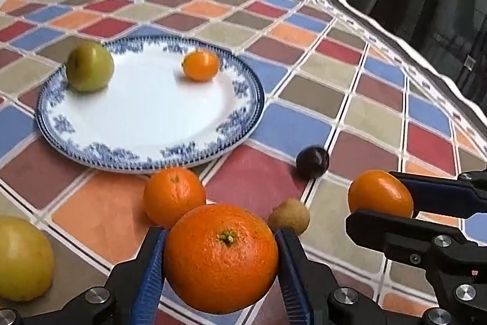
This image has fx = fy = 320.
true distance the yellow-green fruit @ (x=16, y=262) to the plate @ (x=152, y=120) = 0.170 meters.
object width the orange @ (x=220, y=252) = 0.037 meters.
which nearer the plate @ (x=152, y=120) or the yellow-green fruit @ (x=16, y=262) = The yellow-green fruit.
